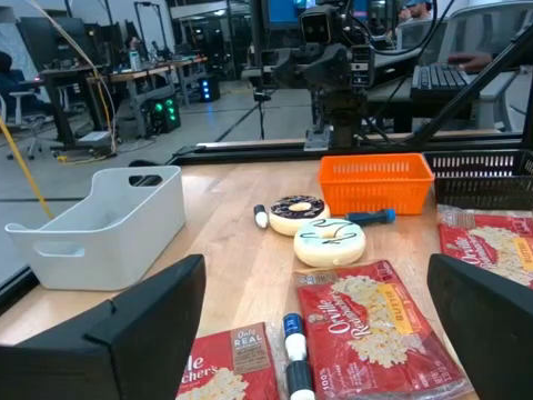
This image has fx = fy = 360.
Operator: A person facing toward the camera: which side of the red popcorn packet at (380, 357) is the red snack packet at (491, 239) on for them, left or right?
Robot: left
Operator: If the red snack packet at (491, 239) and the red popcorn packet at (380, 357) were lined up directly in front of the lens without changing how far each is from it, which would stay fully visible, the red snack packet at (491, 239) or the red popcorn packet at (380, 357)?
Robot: the red popcorn packet
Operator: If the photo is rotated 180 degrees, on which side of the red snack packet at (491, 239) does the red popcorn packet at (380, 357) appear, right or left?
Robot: right
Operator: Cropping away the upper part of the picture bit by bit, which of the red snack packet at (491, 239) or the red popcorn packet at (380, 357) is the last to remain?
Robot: the red popcorn packet
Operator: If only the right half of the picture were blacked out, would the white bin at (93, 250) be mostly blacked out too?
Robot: no
